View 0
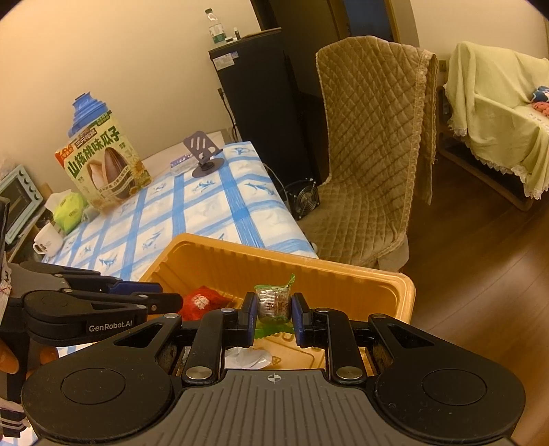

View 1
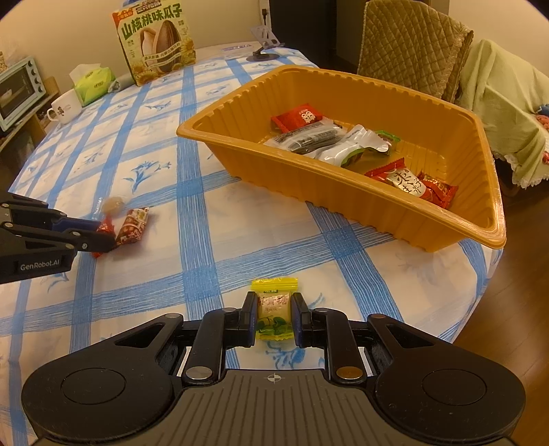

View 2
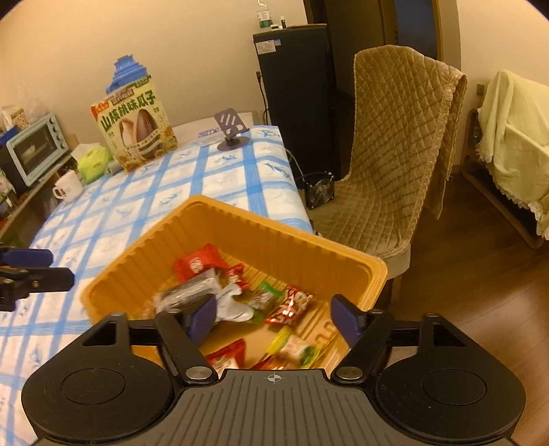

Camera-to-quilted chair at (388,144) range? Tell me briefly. Looks like 69.2 cm.
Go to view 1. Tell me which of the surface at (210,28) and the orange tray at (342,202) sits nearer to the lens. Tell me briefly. The orange tray at (342,202) sits closer.
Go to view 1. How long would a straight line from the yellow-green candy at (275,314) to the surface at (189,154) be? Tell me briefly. Around 23.9 cm, point to point.
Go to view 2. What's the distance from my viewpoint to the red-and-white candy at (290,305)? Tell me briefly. Roughly 25.3 cm from the viewpoint.
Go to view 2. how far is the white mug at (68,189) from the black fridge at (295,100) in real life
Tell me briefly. I'd say 92.8 cm.
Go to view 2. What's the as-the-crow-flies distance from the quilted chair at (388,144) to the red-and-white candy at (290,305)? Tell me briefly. Roughly 65.2 cm.
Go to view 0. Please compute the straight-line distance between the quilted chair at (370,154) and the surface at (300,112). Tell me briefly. It's about 43.6 cm.
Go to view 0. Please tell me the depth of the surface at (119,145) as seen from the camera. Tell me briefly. The camera is 57.0 cm from the surface at (119,145).
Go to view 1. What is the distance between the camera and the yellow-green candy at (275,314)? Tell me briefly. Roughly 13.3 cm.
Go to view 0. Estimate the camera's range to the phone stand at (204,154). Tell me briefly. About 56.1 cm from the camera.
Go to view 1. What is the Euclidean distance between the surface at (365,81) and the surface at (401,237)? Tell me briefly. Somewhere around 20.6 cm.
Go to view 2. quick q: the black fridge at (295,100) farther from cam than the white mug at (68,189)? Yes
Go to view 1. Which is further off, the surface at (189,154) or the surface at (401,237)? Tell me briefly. the surface at (189,154)
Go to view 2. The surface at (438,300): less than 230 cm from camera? Yes
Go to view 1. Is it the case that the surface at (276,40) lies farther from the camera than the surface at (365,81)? Yes
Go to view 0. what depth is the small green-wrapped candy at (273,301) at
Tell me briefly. Somewhere near 13.4 cm.
